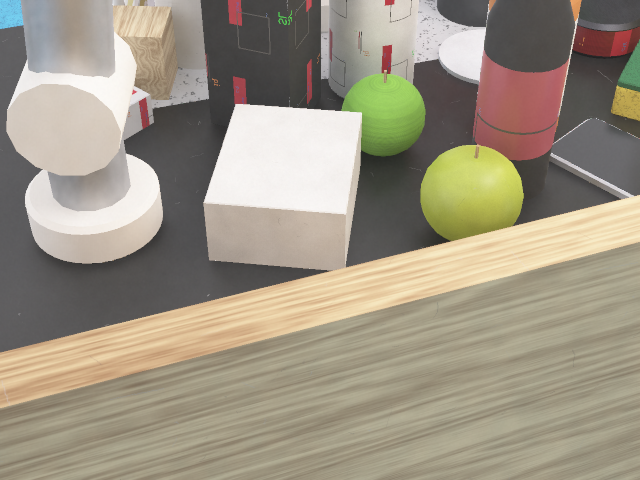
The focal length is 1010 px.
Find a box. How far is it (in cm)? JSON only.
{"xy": [284, 187], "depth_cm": 69.2}
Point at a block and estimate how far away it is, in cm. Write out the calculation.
Location: (149, 46)
Endpoints: (141, 6), (151, 99)
Apparent size = √((151 - 141)² + (99 - 6)²) = 94 px
True size ≈ 7.9 cm
Distance = focal length · true size / apparent size = 1010 · 7.9 / 94 = 84.9 cm
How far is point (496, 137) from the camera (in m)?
0.732
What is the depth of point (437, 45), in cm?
93.5
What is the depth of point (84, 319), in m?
0.673
